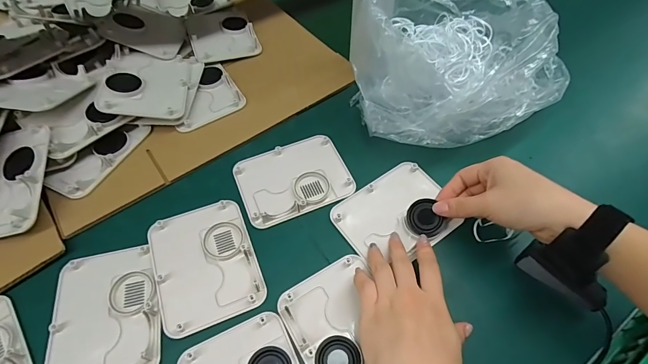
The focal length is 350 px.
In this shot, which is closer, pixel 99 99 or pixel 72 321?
pixel 72 321

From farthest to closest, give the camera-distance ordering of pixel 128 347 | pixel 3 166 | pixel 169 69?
pixel 169 69
pixel 3 166
pixel 128 347

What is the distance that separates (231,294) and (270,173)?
0.146 metres

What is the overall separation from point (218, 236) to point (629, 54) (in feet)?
2.092

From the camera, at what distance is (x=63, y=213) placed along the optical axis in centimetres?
38.9

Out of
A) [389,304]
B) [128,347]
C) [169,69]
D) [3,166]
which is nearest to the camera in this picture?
[389,304]

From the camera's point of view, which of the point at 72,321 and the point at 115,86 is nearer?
the point at 72,321

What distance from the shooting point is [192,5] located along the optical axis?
588mm

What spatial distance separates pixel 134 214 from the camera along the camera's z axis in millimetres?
389

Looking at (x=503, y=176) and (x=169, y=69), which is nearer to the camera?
(x=503, y=176)

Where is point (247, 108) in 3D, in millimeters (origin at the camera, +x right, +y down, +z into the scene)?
(-101, -98, 469)

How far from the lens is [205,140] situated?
44.4cm

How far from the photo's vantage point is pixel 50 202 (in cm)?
39.6

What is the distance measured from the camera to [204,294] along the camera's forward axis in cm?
34.1

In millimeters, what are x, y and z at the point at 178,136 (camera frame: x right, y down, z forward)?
(-184, -57, 447)

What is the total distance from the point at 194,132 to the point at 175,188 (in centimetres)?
8.2

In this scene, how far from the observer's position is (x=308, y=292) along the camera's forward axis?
1.121 feet

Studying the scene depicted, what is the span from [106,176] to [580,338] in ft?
1.683

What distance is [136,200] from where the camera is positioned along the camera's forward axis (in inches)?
15.62

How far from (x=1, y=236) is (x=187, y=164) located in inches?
7.60

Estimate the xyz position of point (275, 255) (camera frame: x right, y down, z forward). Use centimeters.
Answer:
(-5.1, 7.7, 36.9)

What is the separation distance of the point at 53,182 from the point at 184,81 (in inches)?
7.61

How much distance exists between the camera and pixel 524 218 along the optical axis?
298 mm
